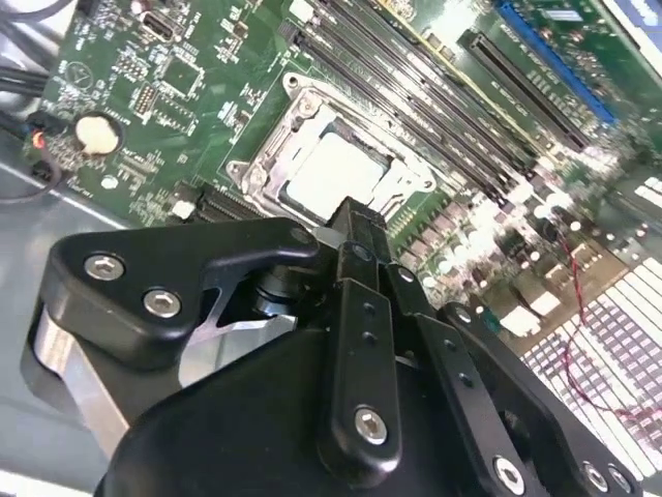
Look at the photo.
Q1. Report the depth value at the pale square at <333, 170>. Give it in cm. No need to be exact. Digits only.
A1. 22

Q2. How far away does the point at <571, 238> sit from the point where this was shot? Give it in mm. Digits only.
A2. 257

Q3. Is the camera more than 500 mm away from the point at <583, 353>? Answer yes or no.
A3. no

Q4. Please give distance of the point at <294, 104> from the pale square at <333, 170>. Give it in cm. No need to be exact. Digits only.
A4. 4

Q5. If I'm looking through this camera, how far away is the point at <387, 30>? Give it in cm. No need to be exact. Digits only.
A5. 19

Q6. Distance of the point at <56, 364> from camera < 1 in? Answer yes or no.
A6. no

